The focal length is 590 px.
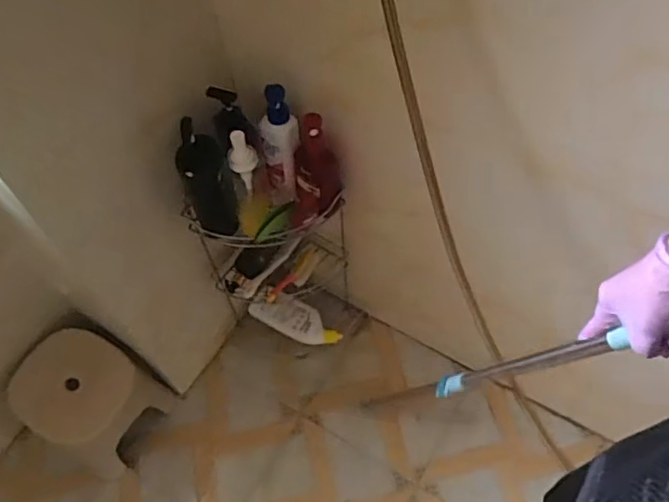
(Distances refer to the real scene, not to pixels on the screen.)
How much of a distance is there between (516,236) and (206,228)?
517mm

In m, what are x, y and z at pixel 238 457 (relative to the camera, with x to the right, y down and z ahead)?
(-0.213, 0.458, 1.302)

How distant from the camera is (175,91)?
38.67 inches

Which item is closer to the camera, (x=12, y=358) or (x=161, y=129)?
(x=161, y=129)

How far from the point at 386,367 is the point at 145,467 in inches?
23.19

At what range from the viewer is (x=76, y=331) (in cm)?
125.9

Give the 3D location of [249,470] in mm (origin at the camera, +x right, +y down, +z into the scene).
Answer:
(-187, 481, 1286)

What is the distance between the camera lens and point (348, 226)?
1.189m

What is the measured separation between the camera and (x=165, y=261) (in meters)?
1.246

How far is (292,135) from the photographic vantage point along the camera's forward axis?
95.2 cm

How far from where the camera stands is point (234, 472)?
1.285m

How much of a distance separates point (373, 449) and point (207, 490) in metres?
0.372

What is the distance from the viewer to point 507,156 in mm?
790

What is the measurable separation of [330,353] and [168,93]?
2.334 feet

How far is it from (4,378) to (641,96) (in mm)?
1288

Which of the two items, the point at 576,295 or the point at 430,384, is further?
the point at 430,384

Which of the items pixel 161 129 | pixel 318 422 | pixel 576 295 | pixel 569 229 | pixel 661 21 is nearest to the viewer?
pixel 661 21

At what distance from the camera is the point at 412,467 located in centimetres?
125.4

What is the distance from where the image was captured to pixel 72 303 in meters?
1.218

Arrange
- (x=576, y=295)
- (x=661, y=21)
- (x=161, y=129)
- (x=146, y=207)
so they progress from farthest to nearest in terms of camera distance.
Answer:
(x=146, y=207)
(x=161, y=129)
(x=576, y=295)
(x=661, y=21)

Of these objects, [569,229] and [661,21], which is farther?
[569,229]

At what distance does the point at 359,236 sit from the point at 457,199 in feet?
1.127

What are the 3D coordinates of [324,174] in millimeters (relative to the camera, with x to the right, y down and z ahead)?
(-18, -132, 1006)
